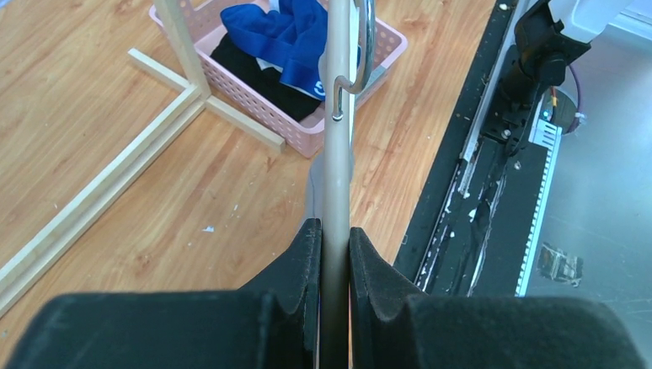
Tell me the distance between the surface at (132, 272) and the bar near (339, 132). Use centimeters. My estimate is 39.1 cm.
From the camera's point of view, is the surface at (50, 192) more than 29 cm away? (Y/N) Y.
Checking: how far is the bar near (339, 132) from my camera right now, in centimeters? Looks like 14.2 cm.
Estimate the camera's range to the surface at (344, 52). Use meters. I'd estimate 0.154 m.
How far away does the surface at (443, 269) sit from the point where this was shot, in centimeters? The camera is 45.1 cm from the surface at (443, 269).
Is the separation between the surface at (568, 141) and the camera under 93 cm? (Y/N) Y.
